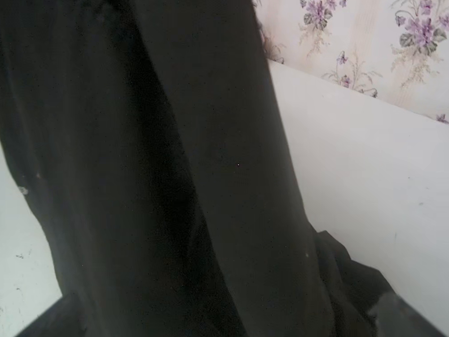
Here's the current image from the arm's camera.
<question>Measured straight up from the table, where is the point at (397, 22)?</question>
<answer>11.7 cm.</answer>
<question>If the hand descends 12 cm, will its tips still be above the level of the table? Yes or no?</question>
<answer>Yes.</answer>
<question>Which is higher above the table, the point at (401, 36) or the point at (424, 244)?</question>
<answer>The point at (401, 36).</answer>
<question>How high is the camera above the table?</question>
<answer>29.8 cm.</answer>
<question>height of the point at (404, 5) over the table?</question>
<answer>14.3 cm.</answer>
